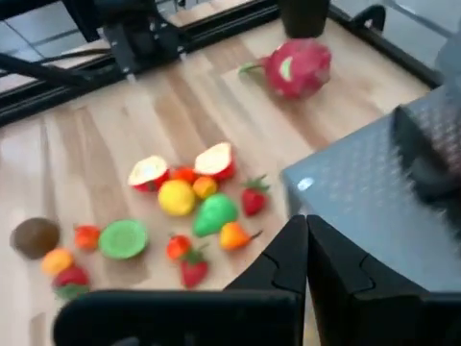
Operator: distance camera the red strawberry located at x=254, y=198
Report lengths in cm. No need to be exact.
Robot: 38 cm.
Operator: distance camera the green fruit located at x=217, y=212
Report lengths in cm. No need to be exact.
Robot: 38 cm.
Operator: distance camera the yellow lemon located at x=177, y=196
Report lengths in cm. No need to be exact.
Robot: 38 cm.
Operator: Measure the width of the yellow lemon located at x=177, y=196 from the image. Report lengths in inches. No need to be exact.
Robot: 2 in.
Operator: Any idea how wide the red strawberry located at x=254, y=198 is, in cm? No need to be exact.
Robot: 3 cm.
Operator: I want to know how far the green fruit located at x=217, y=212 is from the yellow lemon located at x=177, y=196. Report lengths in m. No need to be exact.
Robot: 0.05 m.
